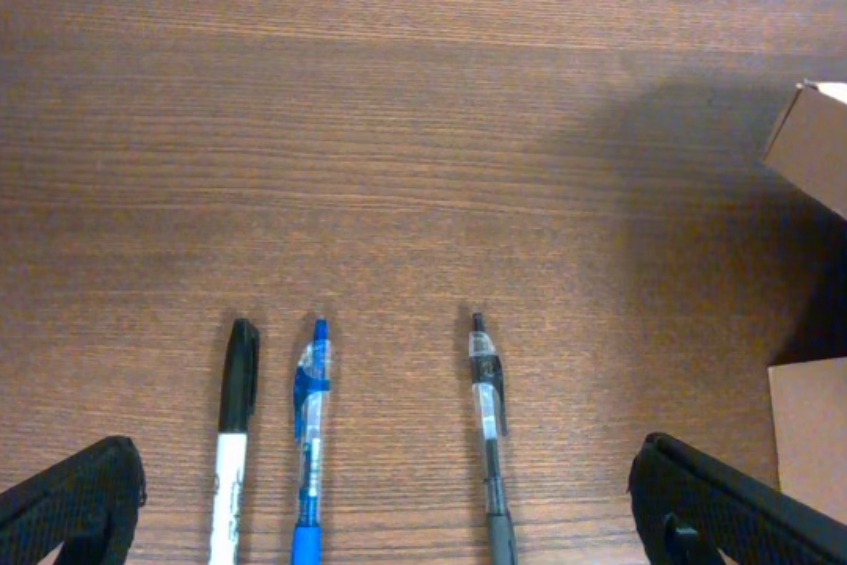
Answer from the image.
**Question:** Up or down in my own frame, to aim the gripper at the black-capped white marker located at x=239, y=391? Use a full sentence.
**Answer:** To aim directly at the black-capped white marker located at x=239, y=391, the end effector must shift, in its own frame, down.

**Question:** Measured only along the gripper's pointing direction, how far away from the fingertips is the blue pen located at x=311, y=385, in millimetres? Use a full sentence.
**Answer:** Along where the gripper points, the separation between its tips and the blue pen located at x=311, y=385 is 112 millimetres.

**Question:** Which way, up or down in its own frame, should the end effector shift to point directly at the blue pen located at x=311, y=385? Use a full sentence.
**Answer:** In the tool frame, pointing straight at the blue pen located at x=311, y=385 requires the gripper to move down.

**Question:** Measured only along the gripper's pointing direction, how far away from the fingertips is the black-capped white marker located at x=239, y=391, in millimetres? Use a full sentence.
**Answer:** Along where the gripper points, the separation between its tips and the black-capped white marker located at x=239, y=391 is 109 millimetres.

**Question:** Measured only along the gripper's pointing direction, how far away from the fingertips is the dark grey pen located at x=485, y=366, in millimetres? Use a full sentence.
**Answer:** Along where the gripper points, the separation between its tips and the dark grey pen located at x=485, y=366 is 121 millimetres.

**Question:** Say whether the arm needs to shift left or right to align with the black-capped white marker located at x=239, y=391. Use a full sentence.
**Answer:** The lateral correction needed for the black-capped white marker located at x=239, y=391 is to the left.

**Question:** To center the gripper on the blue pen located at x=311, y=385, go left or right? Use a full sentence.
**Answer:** The side of the gripper that the blue pen located at x=311, y=385 is on is the left.

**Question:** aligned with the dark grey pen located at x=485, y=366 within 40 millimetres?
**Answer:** no

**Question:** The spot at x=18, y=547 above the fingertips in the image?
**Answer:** No.

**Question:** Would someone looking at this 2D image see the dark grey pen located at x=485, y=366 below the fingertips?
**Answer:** No.

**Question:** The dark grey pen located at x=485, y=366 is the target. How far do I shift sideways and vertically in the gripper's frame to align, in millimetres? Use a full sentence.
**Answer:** The sideways and vertical offset from the gripper's axis to the dark grey pen located at x=485, y=366 is 42 millimetres right and 63 millimetres down.

